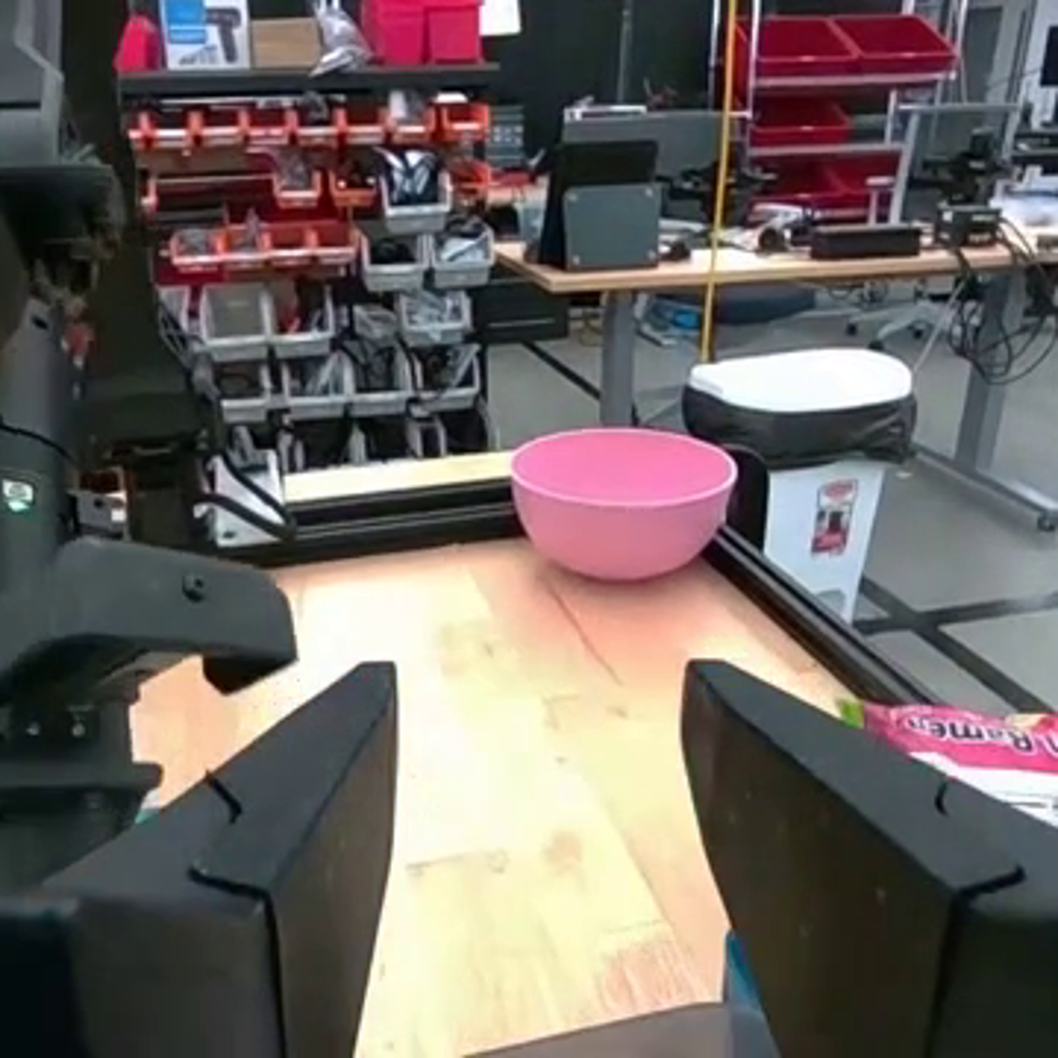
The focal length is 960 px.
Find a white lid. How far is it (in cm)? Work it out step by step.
Pixel: (815, 380)
Opposite edges: (704, 390), (909, 372)
Size in pixels = sqrt((909 - 704)^2 + (390 - 372)^2) = 206 px
Real size: about 44.0 cm
Depth = focal length * real size / size in pixels = 960 * 44.0 / 206 = 205.0 cm
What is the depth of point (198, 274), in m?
2.163
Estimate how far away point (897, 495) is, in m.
2.901
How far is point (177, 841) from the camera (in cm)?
6.4
